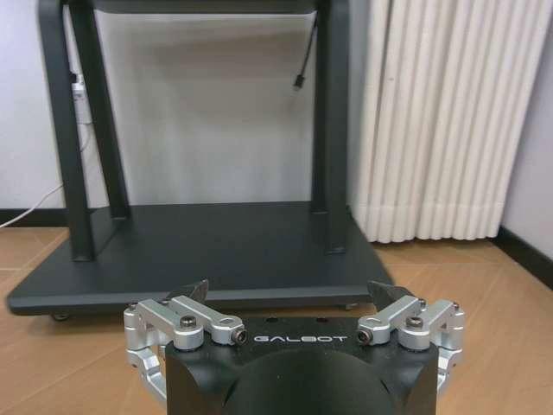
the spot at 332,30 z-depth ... 62 cm.
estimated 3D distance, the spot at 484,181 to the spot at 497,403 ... 53 cm.
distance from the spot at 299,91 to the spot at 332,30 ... 28 cm.
